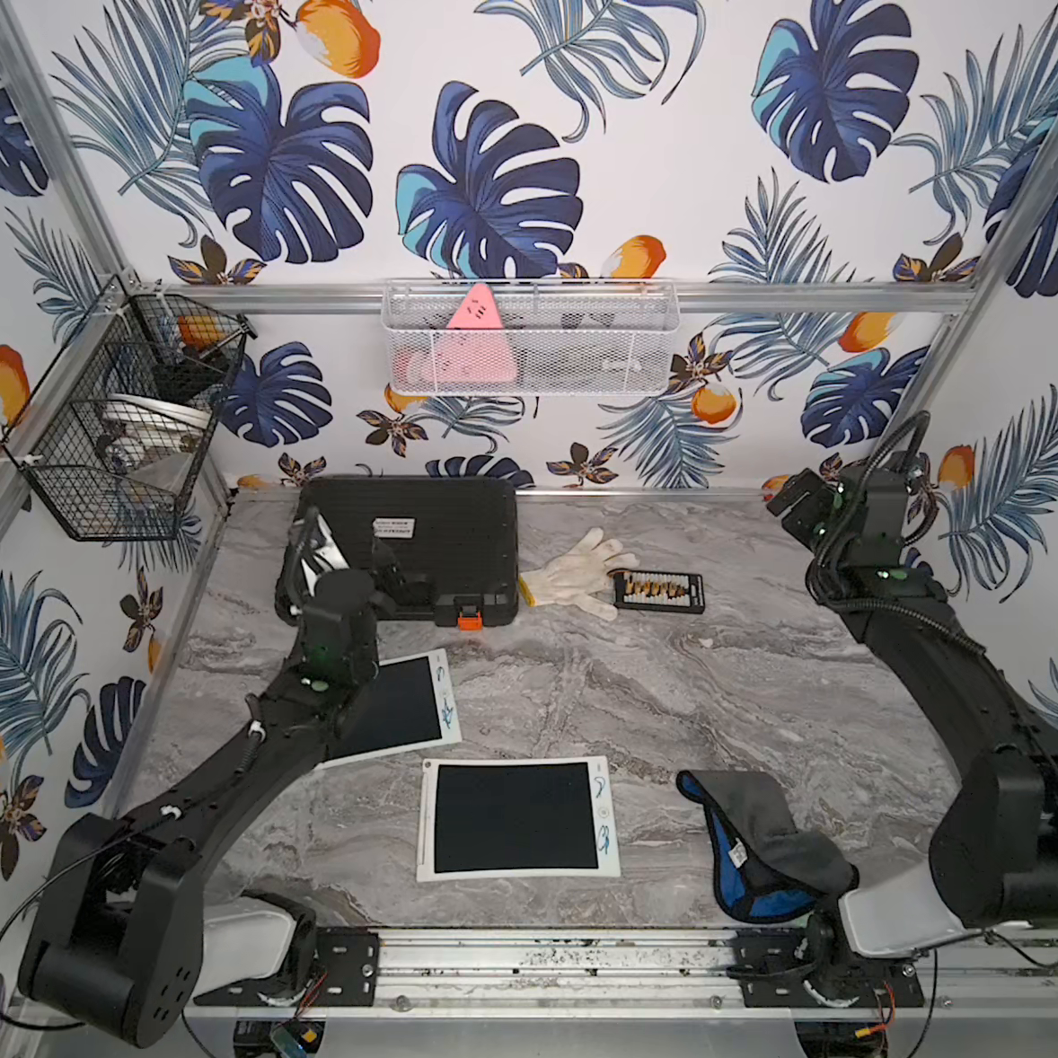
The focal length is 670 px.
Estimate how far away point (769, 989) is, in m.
0.746
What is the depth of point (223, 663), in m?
1.024
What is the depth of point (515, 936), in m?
0.790
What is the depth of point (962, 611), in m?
0.989
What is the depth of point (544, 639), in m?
1.047
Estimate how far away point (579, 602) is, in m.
1.081
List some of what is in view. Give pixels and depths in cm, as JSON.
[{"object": "grey blue wiping cloth", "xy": [766, 867], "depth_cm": 81.3}, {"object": "black screwdriver bit box", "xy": [684, 593], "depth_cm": 108.4}, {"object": "white knit work glove", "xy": [581, 576], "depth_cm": 112.1}]
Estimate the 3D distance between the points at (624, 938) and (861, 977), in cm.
24.9
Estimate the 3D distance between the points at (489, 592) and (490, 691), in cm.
14.6
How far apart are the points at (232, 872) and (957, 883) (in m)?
0.768
